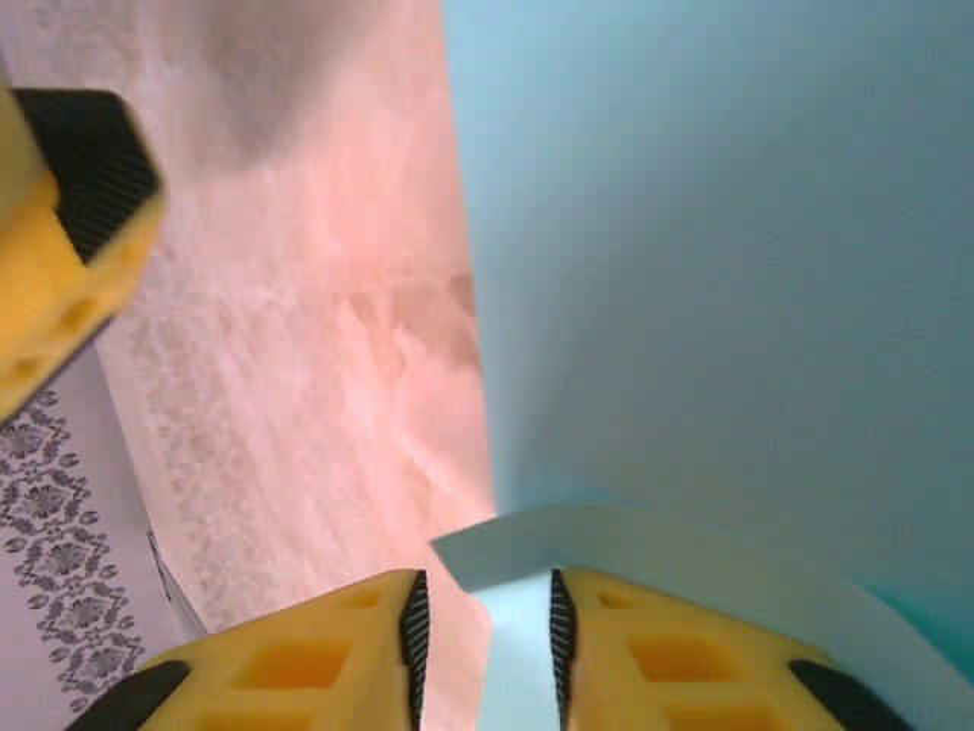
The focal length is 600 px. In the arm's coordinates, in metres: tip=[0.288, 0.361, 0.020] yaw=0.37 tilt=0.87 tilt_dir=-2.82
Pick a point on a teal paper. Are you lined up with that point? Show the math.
Teal paper: pixel (719, 191)
Going straight down, the gripper lands at: (502, 591)
Gap right in the picture ≈ 0.021 m
Gap up in the picture ≈ 0.063 m
Picture right, in the arm's axes = (cos(yaw), sin(yaw)) = (cos(0.37), sin(0.37)) = (0.932, 0.362)
Picture up, in the arm's axes = (-sin(yaw), cos(yaw)) = (-0.362, 0.932)
Move = gap right × picture right + gap up × picture up = 0.021 × (0.932, 0.362) + 0.063 × (-0.362, 0.932) = (-0.003, 0.066) m
New position = tip + move = (0.288, 0.361) + (-0.003, 0.066) = (0.285, 0.427) m
Distance to move = √((-0.003)² + 0.066²) = 0.066 m
Lined up (within 0.02 m)? 0.066 ≥ 0.02, so no
